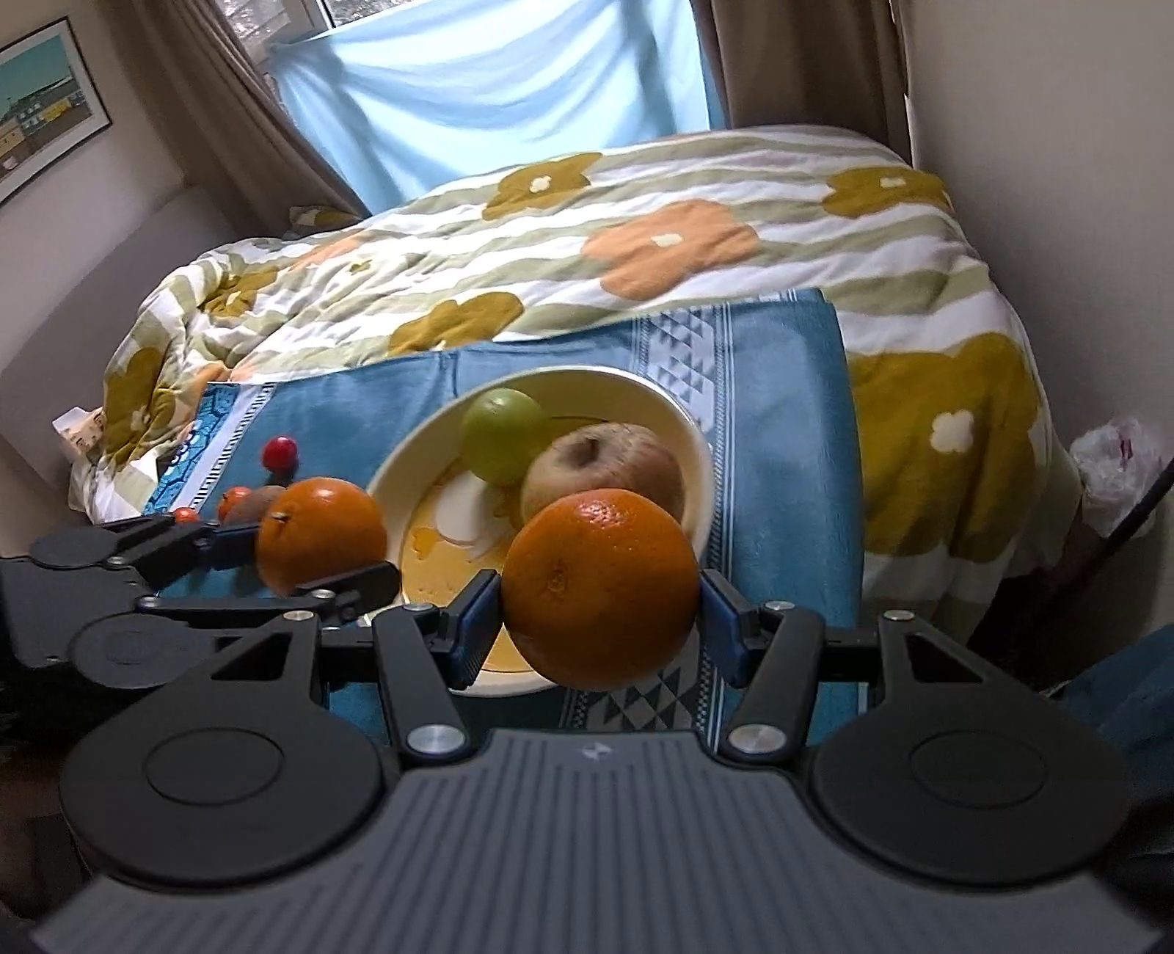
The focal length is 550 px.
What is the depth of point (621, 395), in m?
0.311
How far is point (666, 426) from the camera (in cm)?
28.6
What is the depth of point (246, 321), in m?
1.108
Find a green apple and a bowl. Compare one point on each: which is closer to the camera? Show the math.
Green apple: at (507, 425), depth ≈ 28.9 cm
Bowl: at (422, 485), depth ≈ 32.6 cm
Depths: 28.9 < 32.6
Answer: green apple
